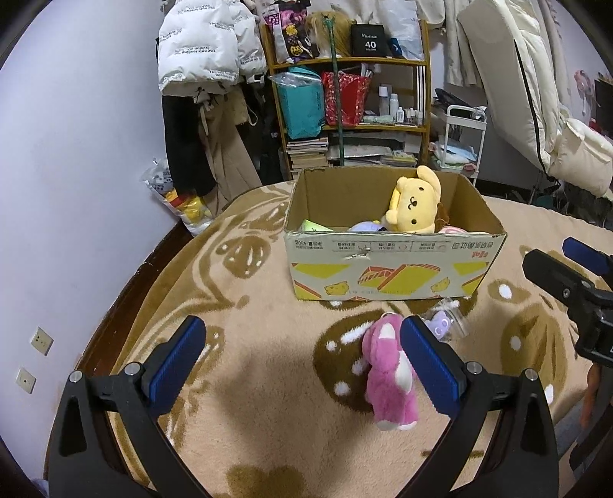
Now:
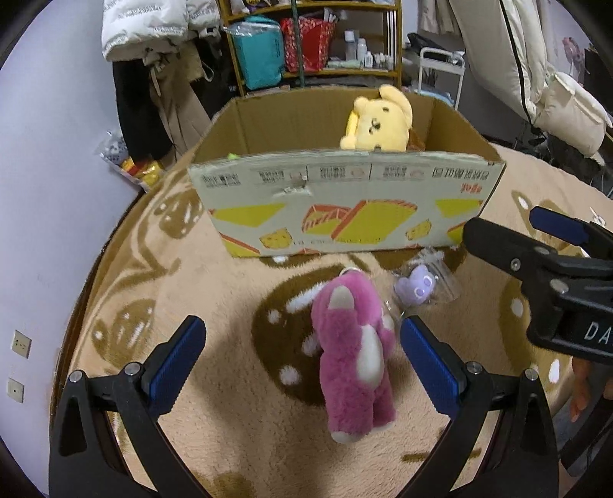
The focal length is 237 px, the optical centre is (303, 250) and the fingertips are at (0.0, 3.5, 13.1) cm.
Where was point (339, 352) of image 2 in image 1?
[385, 367]
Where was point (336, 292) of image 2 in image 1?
[385, 326]
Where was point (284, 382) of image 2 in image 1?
[337, 393]
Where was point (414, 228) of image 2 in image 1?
[437, 284]
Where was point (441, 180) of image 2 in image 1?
[458, 250]
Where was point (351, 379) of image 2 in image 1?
[392, 384]
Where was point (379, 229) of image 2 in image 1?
[411, 284]
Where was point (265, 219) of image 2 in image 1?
[332, 273]
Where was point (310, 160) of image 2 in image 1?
[374, 238]
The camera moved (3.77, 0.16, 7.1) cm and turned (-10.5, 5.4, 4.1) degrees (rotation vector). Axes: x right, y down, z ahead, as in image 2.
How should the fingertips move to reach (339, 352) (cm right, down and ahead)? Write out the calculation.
Match in image 1: (385, 367)
Lens distortion: too large to triangulate
Depth by eye: about 13.0 cm
Right of the camera: about 2.2 cm
Down from the camera: about 6.1 cm
Offset = (right, down, depth) - fingertips = (2.2, 6.1, 13.0) - (0.0, 3.5, 13.1) = (2.2, 2.6, -0.1) cm
Is that point where the fingertips would close? no
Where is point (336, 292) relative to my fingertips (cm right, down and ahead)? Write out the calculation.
Match in image 1: (385, 326)
Lens distortion: too large to triangulate
Depth by eye: about 14.6 cm
Right of the camera = (x - centre x) * depth / focal length = (336 - 303) * 14.6 / 237 = 2.0 cm
Down from the camera = (y - centre y) * depth / focal length = (292 - 250) * 14.6 / 237 = 2.6 cm
Offset = (right, down, depth) - fingertips = (2.0, 2.6, 14.6) - (0.0, 3.5, 13.1) = (2.0, -0.9, 1.5) cm
Is that point where the fingertips would close? no
